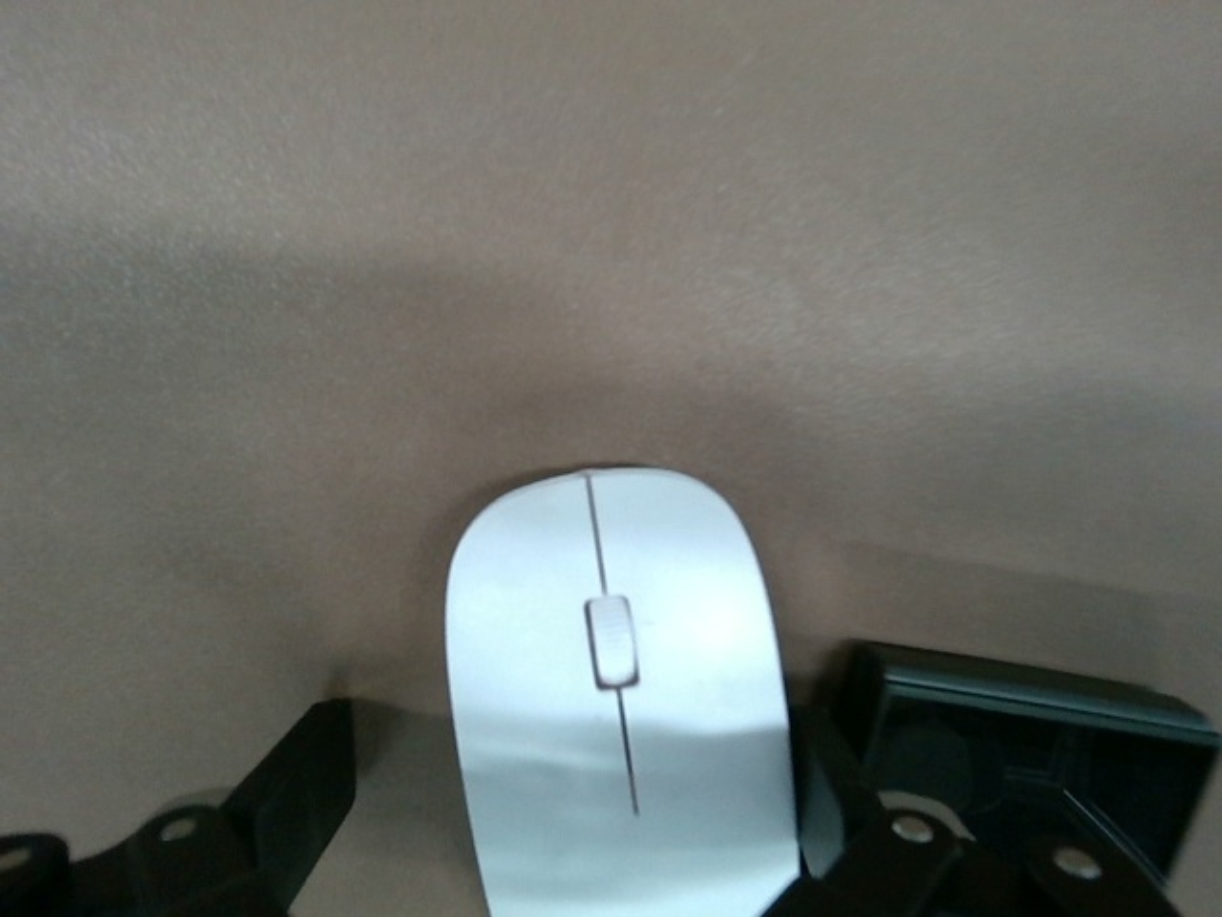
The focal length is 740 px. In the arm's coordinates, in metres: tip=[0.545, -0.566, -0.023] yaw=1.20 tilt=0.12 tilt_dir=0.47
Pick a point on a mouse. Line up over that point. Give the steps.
Mouse: at (611, 707)
Spot straight below the gripper: (570, 746)
Error right in the image ≈ 0.007 m
Error up in the image ≈ 0.029 m
Image right, in the arm's axes = (cos(yaw), sin(yaw)) = (cos(1.20), sin(1.20)) = (0.362, 0.932)
Image up, in the arm's axes = (-sin(yaw), cos(yaw)) = (-0.932, 0.362)
Move = error right * image right + error up * image up = 0.007 * (0.362, 0.932) + 0.029 * (-0.932, 0.362) = (-0.024, 0.017) m
New position = tip + move = (0.545, -0.566) + (-0.024, 0.017) = (0.521, -0.549) m
Length of the move = sqrt((-0.024)^2 + 0.017^2) = 0.029 m
Lined up already (within 0.02 m)? 0.029 >= 0.02, so no
